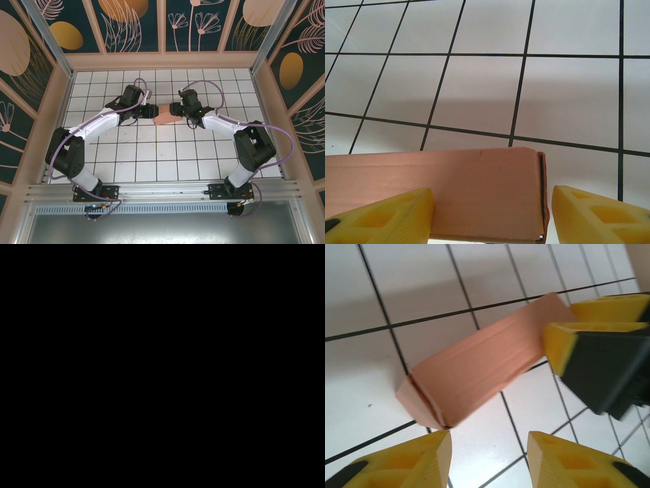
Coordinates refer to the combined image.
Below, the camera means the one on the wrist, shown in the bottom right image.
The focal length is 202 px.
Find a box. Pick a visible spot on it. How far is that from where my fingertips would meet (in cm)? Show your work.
Where the fingertips would meet: at (489, 440), depth: about 9.4 cm
Box: at (483, 366), depth: about 13.2 cm
Forward = object depth - fingertip depth = 13.2 - 9.4 = 3.8 cm
Right of the fingertips: about -0.4 cm
Down from the fingertips: about -3.4 cm
Straight-line distance = sqrt(forward^2 + right^2 + down^2) = sqrt(3.8^2 + (-0.4)^2 + (-3.4)^2) = 5.1 cm
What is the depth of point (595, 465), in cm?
6.3
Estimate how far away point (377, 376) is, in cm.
19.3
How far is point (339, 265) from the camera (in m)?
0.192
